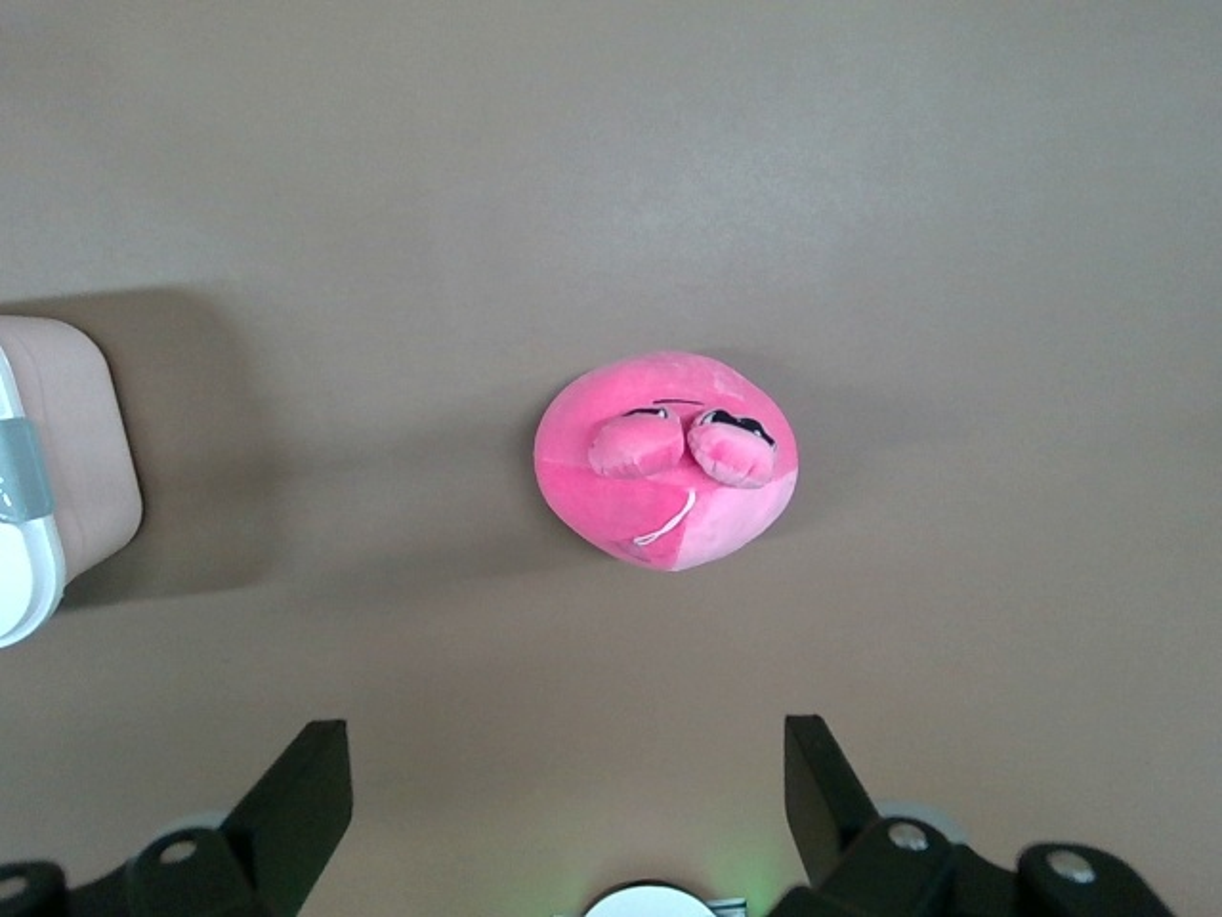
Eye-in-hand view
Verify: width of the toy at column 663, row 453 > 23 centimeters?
no
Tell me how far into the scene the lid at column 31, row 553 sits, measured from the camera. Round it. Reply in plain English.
Along the camera's viewing axis, the lid at column 31, row 553 is 47 centimeters out.
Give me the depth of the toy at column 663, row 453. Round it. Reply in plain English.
The toy at column 663, row 453 has a depth from the camera of 42 centimeters.
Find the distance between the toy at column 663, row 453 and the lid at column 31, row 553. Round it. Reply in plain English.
The distance of the toy at column 663, row 453 from the lid at column 31, row 553 is about 41 centimeters.
